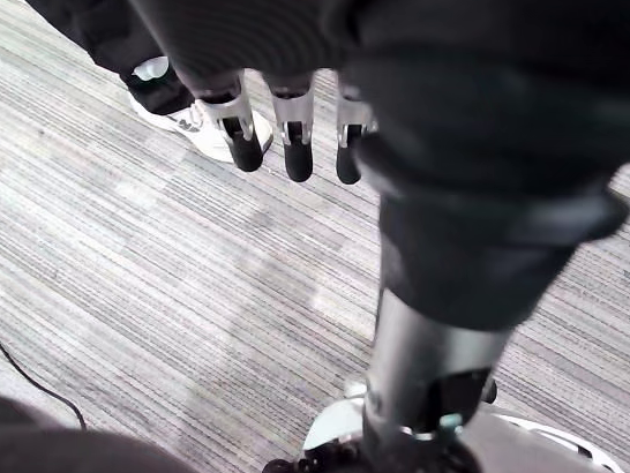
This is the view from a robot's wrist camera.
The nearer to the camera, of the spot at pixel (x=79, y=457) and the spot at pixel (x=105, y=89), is the spot at pixel (x=79, y=457).
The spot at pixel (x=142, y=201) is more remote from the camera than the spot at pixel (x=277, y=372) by 96 millimeters.
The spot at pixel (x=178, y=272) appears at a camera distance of 608 millimeters.
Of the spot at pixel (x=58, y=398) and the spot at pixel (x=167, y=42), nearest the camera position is the spot at pixel (x=167, y=42).
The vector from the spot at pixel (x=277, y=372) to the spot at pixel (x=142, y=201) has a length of 383 millimeters.
